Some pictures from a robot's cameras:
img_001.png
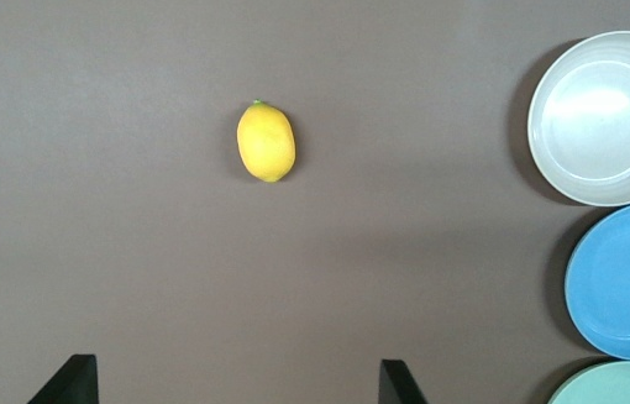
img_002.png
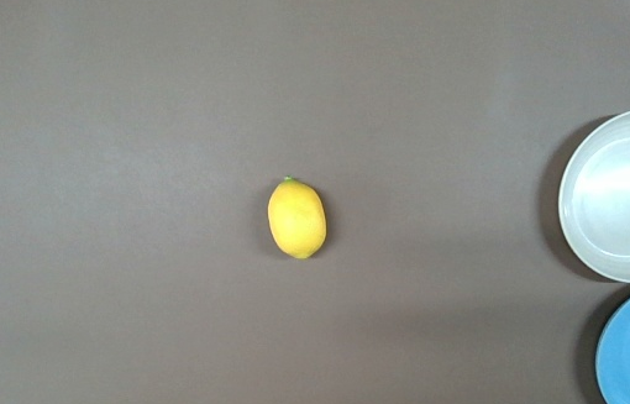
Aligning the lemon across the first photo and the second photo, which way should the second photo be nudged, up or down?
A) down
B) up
B) up
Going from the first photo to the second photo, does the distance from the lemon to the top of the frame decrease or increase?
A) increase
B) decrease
A) increase
